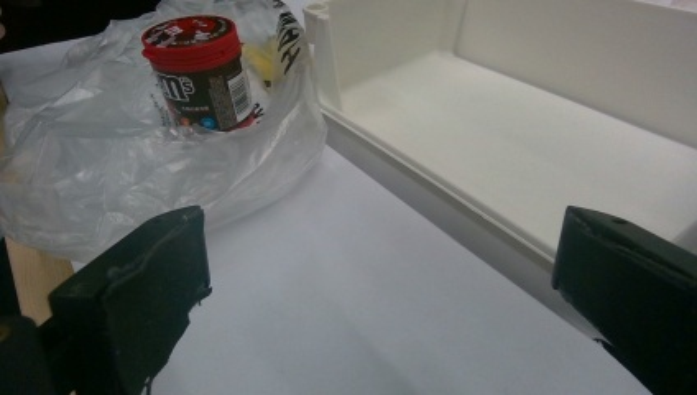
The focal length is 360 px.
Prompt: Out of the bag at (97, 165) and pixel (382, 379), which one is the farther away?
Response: The bag at (97, 165) lies farther out.

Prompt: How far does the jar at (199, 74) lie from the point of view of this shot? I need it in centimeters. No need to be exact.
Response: Estimated at 24 centimeters.

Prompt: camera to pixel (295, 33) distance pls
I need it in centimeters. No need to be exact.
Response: Close to 31 centimeters.

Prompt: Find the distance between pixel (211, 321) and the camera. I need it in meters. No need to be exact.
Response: It's about 0.17 meters away.

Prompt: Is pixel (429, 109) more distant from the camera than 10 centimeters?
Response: yes

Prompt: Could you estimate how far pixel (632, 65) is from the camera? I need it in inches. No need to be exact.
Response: Close to 11 inches.

